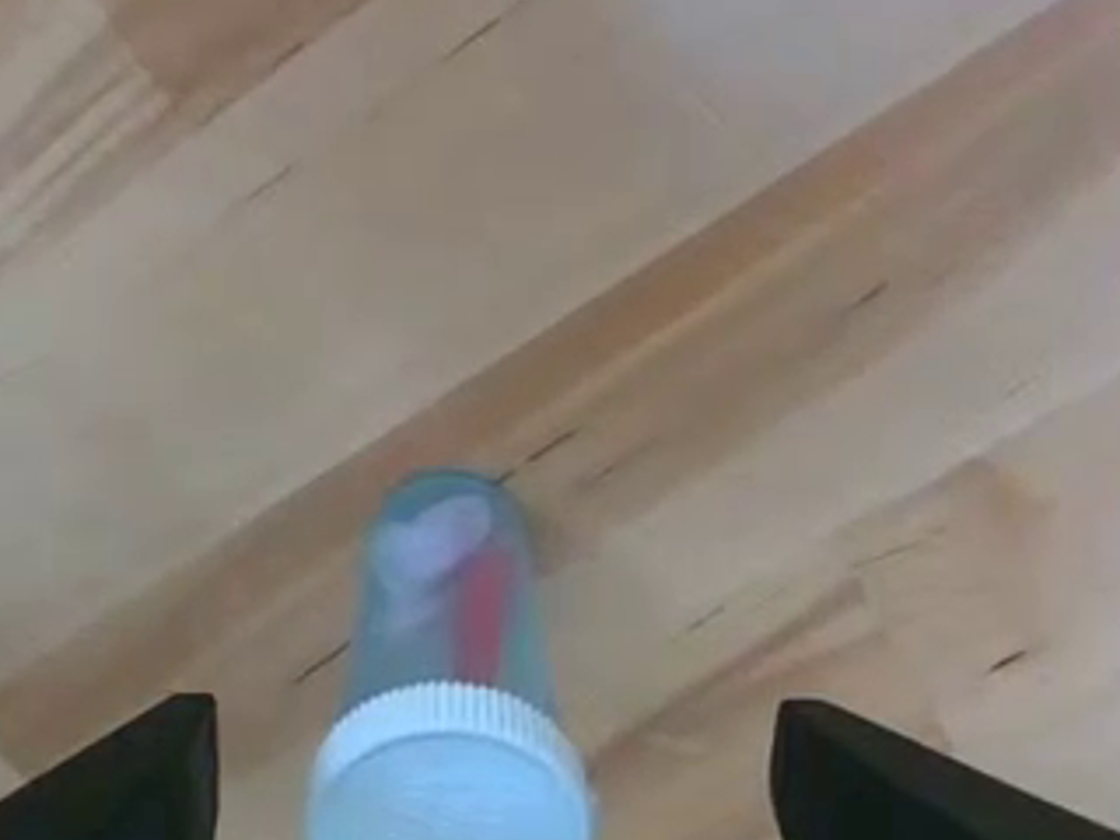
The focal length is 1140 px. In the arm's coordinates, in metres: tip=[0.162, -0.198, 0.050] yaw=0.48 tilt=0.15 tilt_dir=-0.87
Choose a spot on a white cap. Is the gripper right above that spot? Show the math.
White cap: pixel (446, 831)
Spot straight below the gripper: (503, 744)
Error right in the picture ≈ -0.007 m
Error up in the picture ≈ 0.000 m
Picture right, in the arm's axes = (cos(yaw), sin(yaw)) = (cos(0.48), sin(0.48)) = (0.887, 0.462)
Picture up, in the arm's axes = (-sin(yaw), cos(yaw)) = (-0.462, 0.887)
Move = error right * picture right + error up * picture up = -0.007 * (0.887, 0.462) + 0.000 * (-0.462, 0.887) = (-0.006, -0.003) m
New position = tip + move = (0.162, -0.198) + (-0.006, -0.003) = (0.156, -0.201) m
Distance to move = sqrt((-0.006)^2 + (-0.003)^2) = 0.007 m
Lined up (within 0.02 m)? 0.007 < 0.02, so yes
